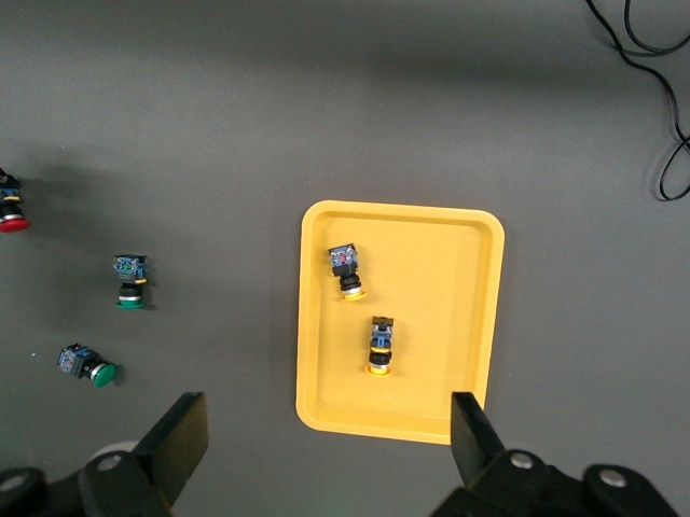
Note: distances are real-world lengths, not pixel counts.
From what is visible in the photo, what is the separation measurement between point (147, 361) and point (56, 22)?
51.7cm

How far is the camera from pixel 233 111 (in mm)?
582

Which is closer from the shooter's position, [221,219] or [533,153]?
[533,153]

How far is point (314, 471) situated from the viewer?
66.1 cm

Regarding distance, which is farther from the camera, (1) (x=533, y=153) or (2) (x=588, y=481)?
(1) (x=533, y=153)

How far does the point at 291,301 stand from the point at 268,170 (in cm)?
19.1

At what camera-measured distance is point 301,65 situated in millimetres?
561

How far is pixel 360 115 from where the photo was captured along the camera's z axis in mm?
563

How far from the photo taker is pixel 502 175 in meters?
0.55

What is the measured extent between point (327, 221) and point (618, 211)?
387 mm

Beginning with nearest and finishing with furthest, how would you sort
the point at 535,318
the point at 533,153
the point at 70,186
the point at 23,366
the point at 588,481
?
the point at 588,481
the point at 533,153
the point at 535,318
the point at 70,186
the point at 23,366

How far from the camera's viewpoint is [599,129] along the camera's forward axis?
53.0 centimetres

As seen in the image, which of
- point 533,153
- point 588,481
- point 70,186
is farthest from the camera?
point 70,186

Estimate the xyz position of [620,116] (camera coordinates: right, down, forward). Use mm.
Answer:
(346, -182, 525)

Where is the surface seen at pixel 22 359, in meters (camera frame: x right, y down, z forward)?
(-0.545, 0.166, 0.691)

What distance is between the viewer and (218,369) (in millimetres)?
651

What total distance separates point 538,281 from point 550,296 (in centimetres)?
2.7

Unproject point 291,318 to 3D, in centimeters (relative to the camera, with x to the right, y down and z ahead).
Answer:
(-8.4, 8.7, 62.2)

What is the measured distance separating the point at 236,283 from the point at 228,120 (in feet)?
0.77

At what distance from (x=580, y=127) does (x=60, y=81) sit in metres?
0.73

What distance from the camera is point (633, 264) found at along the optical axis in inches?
21.74

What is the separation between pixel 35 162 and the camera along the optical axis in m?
0.63

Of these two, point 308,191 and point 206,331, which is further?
point 206,331
